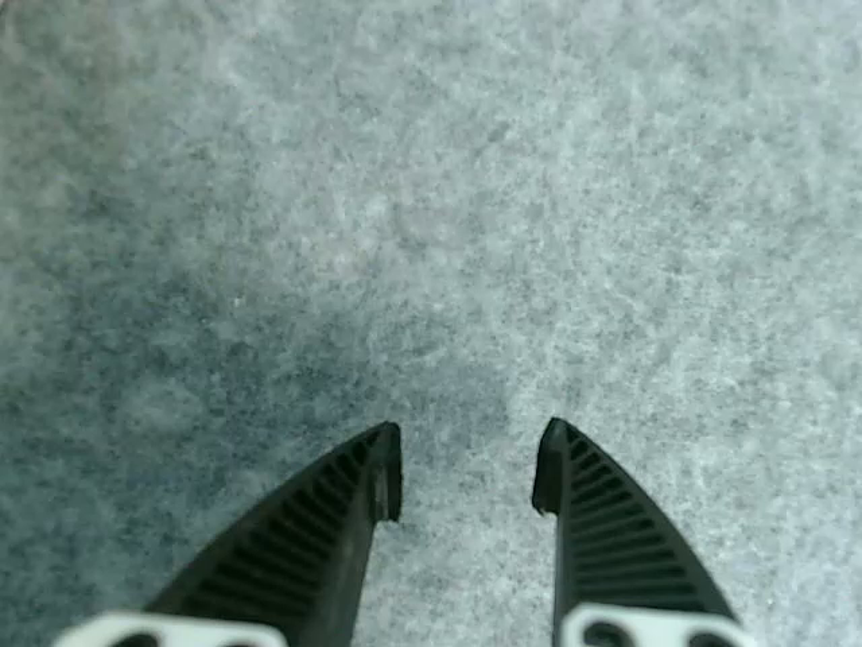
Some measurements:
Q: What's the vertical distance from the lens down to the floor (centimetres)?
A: ~14 cm
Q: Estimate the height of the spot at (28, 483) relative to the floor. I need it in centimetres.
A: ~0 cm
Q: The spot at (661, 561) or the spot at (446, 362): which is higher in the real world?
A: the spot at (661, 561)
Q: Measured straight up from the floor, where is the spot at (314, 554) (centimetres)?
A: ~4 cm
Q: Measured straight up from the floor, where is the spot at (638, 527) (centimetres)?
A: ~5 cm
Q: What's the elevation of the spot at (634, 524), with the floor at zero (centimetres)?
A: ~5 cm
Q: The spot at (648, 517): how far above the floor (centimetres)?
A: ~5 cm
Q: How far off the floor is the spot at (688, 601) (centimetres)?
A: ~6 cm
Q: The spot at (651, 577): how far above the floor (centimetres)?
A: ~6 cm
